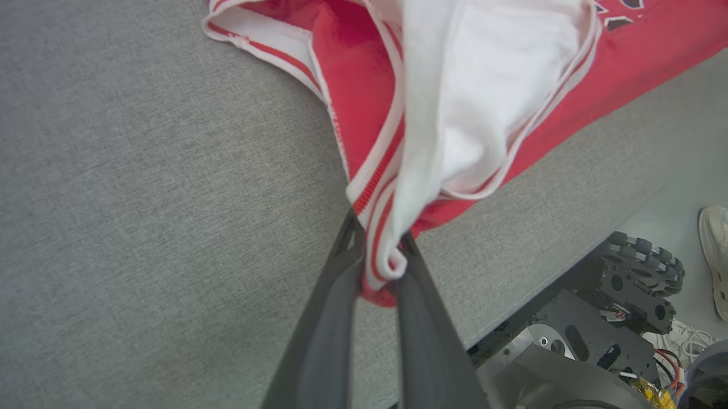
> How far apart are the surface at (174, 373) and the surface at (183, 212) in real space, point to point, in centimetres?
7.8 cm.
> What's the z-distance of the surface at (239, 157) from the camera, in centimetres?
14.3 cm.
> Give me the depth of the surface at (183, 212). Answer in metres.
0.135 m.
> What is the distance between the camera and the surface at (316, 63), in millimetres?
138 mm.
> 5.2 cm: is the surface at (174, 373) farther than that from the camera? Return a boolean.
True
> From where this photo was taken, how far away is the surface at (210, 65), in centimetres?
14.4 cm.
